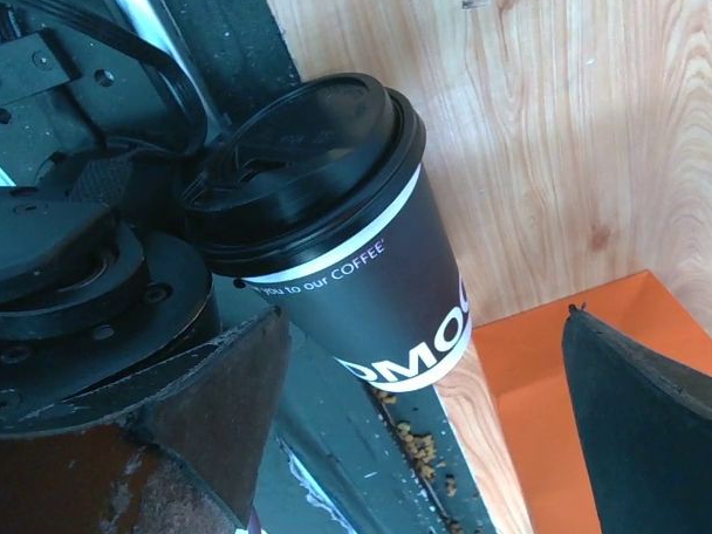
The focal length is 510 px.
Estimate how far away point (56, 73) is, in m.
0.183
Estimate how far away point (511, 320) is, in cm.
29.1
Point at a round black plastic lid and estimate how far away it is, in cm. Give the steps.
Position in the image: (296, 158)
Edge pixels: (199, 233), (385, 90)
Apparent span = √((385 − 199)² + (233 − 90)²) = 235 px
Physical span ≈ 7.3 cm
Distance from the camera = focal length × physical span ÷ apparent span = 510 × 7.3 ÷ 235 = 15.8 cm
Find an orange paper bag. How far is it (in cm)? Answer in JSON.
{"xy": [631, 302], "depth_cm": 27.7}
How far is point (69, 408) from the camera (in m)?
0.076
